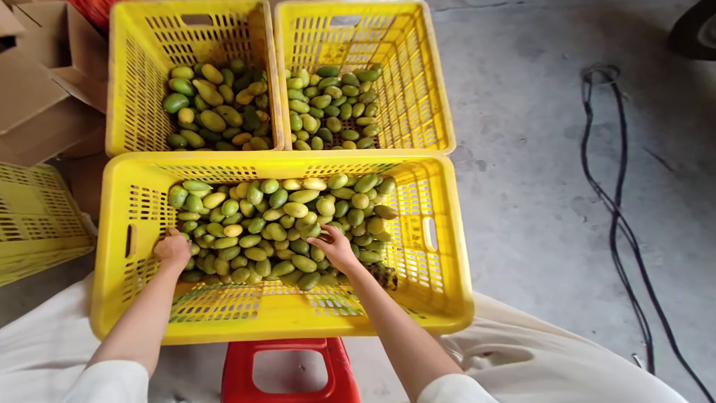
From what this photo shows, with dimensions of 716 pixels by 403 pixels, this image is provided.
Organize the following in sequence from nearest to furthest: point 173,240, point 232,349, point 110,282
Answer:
point 110,282
point 173,240
point 232,349

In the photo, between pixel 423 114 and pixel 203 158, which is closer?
pixel 203 158

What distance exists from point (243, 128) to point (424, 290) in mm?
725

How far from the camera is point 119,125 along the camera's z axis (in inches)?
11.37

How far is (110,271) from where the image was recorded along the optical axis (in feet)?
0.74

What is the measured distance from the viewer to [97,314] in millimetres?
206

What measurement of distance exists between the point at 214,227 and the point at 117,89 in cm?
44.3

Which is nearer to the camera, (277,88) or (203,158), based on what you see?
(203,158)

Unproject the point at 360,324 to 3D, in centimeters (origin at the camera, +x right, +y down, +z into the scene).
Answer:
(0.2, 26.7, 36.1)

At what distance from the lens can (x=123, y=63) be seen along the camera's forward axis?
0.31m

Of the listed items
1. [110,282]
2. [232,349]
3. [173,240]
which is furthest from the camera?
[232,349]

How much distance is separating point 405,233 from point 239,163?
42.3cm

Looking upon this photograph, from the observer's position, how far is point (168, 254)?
32.4cm

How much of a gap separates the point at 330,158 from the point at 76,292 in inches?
21.66

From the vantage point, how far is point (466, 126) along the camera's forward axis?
3.082ft

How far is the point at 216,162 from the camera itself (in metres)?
0.33

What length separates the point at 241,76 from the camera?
0.56 metres

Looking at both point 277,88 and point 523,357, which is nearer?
point 523,357

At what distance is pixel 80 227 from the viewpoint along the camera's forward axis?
0.38 meters

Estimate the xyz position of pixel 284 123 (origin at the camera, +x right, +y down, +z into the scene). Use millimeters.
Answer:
(-145, -211, 403)

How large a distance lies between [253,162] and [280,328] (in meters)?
0.38

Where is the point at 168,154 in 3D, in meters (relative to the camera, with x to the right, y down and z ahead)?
(-0.314, -0.110, 0.274)

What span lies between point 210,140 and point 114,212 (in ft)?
1.34
